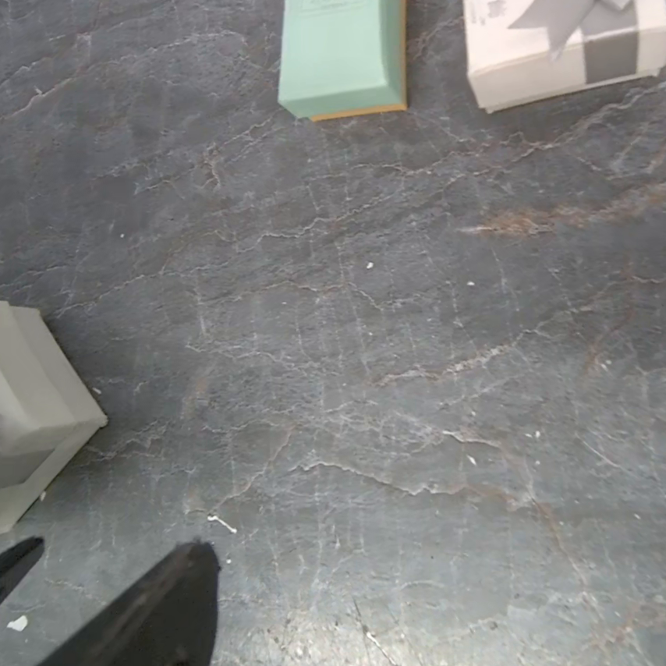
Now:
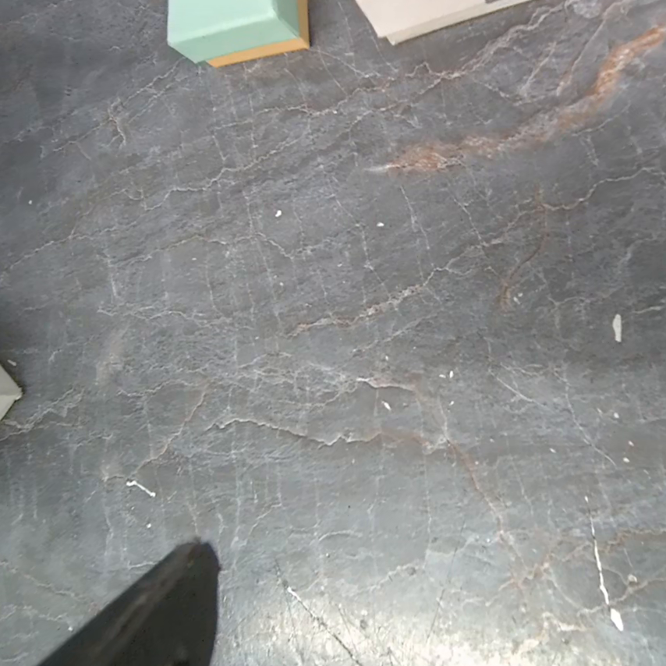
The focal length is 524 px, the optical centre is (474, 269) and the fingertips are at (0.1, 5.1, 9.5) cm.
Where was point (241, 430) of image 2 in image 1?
[325, 473]
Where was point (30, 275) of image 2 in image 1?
[119, 306]
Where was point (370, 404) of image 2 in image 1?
[455, 457]
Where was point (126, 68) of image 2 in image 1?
[223, 114]
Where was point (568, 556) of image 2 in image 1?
[651, 622]
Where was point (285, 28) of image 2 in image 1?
[392, 95]
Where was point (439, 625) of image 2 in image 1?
out of view
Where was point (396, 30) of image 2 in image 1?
[497, 103]
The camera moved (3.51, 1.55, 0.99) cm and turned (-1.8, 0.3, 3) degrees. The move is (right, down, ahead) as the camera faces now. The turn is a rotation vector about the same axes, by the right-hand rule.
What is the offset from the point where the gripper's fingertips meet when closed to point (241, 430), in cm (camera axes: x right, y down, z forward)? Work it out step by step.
In image 1: (325, 473)
Lens distortion: small
Without the rotation = (325, 473) rotated by (1.8, -0.3, -3) degrees = (334, 462)
Disparity in x = 334 - 241 = 93 px
Pixels from centre = 334 - 474 = -140 px
Depth = (focal length · move right - pixels from centre · move ahead) / disparity = (524 · 3.51 - (-140) · 0.99) / 93 = (1839.24 - (-138.6)) / 93 = 1977.84 / 93 = 21.3 cm
Right of the camera ≈ -9.5 cm
Down from the camera ≈ 6.1 cm
From the fingertips = (right, down, depth) - fingertips = (-9.5, 6.1, 21.3) - (0.1, 5.1, 9.5) = (-9.6, 1.0, 11.8) cm
Between the fingers? no
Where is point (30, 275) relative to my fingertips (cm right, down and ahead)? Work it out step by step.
In image 1: (119, 306)
Lens distortion: small
Without the rotation = (119, 306) rotated by (1.8, -0.3, -3) degrees = (118, 308)
Disparity in x = 118 - 30 = 88 px
Pixels from centre = 118 - 474 = -356 px
Depth = (focal length · move right - pixels from centre · move ahead) / disparity = (524 · 3.51 - (-356) · 0.99) / 88 = (1839.24 - (-352.44)) / 88 = 2191.68 / 88 = 24.9 cm
Right of the camera = (x - centre x) · depth / focal length = (30 - 474) · 24.9 / 524 = -21.1 cm
Down from the camera = (y - centre y) · depth / focal length = (275 - 269) · 24.9 / 524 = 0.3 cm
From the fingertips = (right, down, depth) - fingertips = (-21.1, 0.3, 24.9) - (0.1, 5.1, 9.5) = (-21.2, -4.8, 15.4) cm
Between the fingers? no
